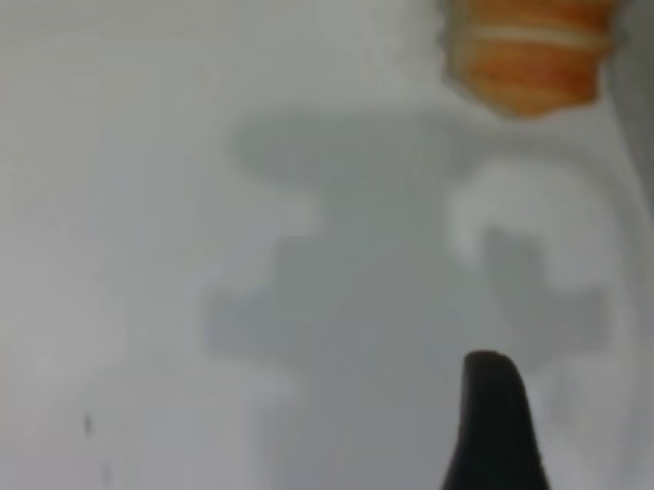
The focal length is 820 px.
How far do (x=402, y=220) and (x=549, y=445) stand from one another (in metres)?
0.108

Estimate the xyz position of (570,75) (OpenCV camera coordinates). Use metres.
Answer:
(0.087, -0.061, 0.292)

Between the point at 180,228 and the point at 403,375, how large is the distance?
0.355 ft

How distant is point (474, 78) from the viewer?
11.72 inches

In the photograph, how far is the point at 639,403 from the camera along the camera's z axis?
1.073 ft

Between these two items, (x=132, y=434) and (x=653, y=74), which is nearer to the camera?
(x=653, y=74)

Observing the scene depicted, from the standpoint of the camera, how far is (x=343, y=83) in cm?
32.9

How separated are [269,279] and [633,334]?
0.148m

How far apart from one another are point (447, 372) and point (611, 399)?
0.066 meters

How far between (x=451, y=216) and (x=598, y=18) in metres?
0.093

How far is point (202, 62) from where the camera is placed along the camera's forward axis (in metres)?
0.332

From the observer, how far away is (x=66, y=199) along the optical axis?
1.113 feet

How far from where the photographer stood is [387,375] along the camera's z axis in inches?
13.15

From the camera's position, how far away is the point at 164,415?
34.2 centimetres

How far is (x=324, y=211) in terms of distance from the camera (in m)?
0.332

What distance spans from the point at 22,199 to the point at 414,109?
162mm

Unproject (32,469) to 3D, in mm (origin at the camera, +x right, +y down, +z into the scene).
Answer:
(-119, 91, 347)

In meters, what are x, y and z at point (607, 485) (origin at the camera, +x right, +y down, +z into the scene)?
(0.112, 0.096, 0.330)

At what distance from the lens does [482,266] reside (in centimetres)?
32.9
